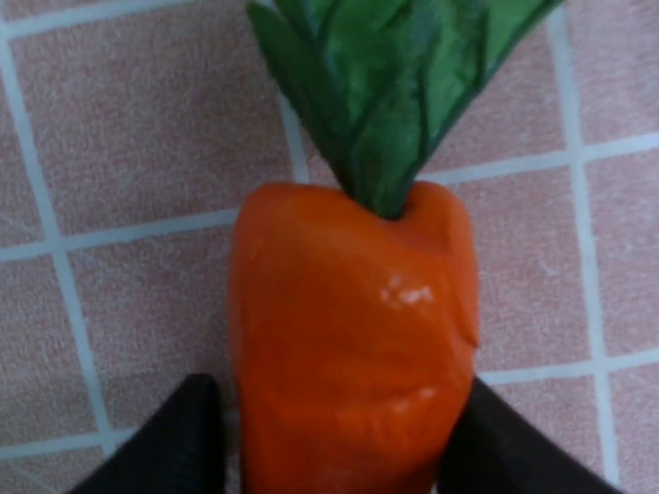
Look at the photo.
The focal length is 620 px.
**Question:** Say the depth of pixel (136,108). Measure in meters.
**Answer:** Approximately 0.120 m.

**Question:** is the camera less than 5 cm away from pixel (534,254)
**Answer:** nope

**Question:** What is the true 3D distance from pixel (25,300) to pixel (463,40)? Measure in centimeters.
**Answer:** roughly 9.9 cm

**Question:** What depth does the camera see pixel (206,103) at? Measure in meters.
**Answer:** 0.120 m or so.

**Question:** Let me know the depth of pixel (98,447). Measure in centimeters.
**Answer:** 13.2 cm.

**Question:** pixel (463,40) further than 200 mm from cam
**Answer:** nope

